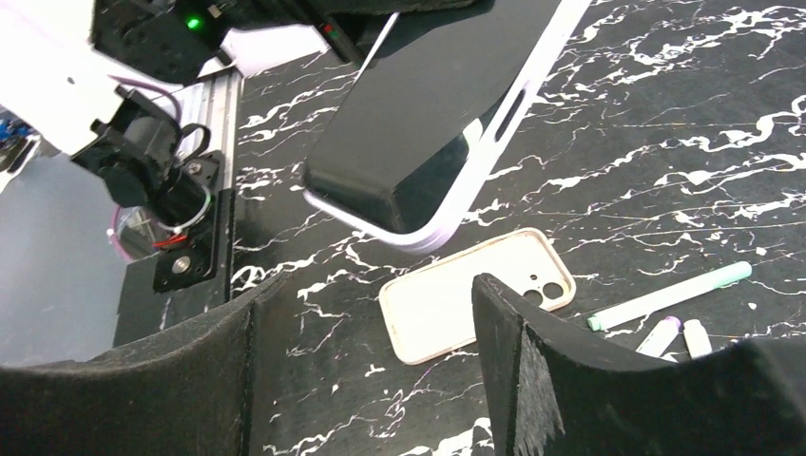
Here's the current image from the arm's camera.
**Question:** Along the gripper's axis, how far is the cased phone ahead of the jaws?
Options: 25 millimeters | 41 millimeters
**Answer:** 41 millimeters

**Question:** Along the gripper's axis, how far is the mint pen ahead of the jaws?
Options: 22 millimeters | 12 millimeters | 40 millimeters | 74 millimeters
**Answer:** 74 millimeters

**Question:** Gripper needs to go left or right to reach the mint pen?
Options: left | right
**Answer:** right

**Question:** Lateral offset direction of the phone case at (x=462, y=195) relative to the TCP: left or right?
Options: right | left
**Answer:** right

**Question:** Check: the cased phone lies to the left of the end effector?
Options: Yes | No
**Answer:** No

